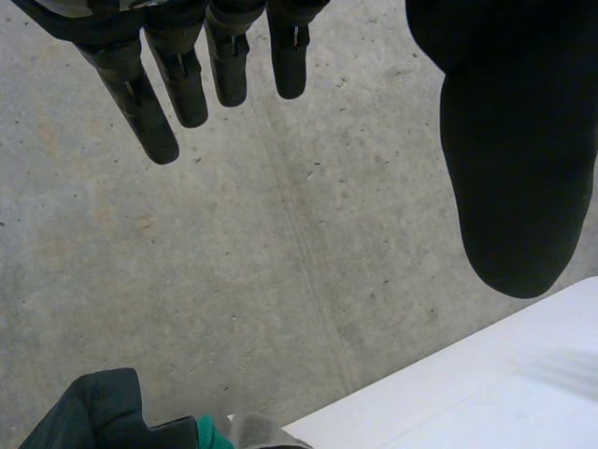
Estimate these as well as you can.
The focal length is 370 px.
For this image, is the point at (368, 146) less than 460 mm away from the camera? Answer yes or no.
No
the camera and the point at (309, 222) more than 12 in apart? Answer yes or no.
Yes
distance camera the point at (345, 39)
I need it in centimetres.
74.4 cm
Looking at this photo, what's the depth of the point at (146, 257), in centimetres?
60.8 cm
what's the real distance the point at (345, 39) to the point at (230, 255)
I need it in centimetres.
49.3 cm
